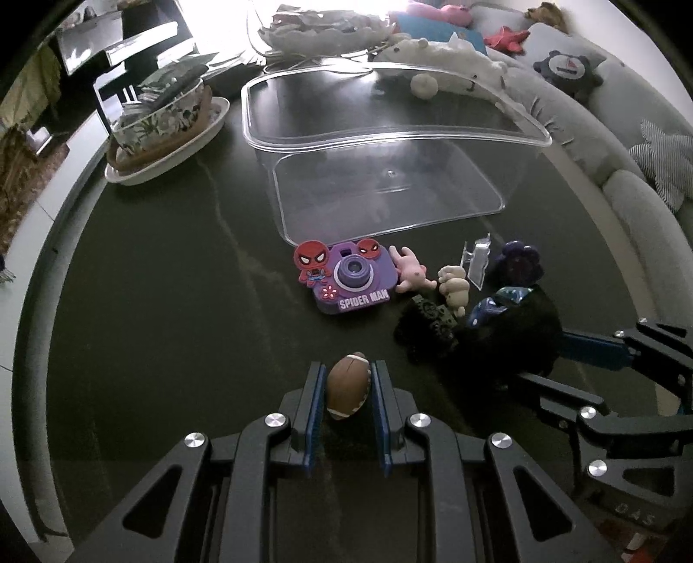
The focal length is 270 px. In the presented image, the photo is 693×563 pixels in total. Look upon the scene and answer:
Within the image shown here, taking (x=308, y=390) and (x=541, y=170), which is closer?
(x=308, y=390)

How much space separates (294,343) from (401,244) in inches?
4.23

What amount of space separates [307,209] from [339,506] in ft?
0.710

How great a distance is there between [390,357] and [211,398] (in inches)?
4.65

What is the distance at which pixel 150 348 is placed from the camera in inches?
6.24

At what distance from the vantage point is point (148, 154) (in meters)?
0.229

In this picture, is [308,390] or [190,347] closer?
[308,390]

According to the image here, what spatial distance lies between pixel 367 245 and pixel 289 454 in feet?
0.458

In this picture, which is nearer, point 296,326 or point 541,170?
point 296,326

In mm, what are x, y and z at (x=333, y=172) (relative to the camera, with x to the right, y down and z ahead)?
(-13, -119, 228)

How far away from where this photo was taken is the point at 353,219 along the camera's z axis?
0.678ft

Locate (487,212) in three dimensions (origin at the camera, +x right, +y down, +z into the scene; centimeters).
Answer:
(13.2, -8.2, 21.8)

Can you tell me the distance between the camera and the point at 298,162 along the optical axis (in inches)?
9.31

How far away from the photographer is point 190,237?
0.656 ft

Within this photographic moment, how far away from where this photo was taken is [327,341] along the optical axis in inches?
6.55

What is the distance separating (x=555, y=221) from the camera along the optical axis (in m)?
0.225

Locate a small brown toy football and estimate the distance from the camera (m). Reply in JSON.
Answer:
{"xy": [348, 385], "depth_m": 0.113}

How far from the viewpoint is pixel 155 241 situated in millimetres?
200

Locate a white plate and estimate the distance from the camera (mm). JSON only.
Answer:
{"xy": [179, 158], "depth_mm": 241}
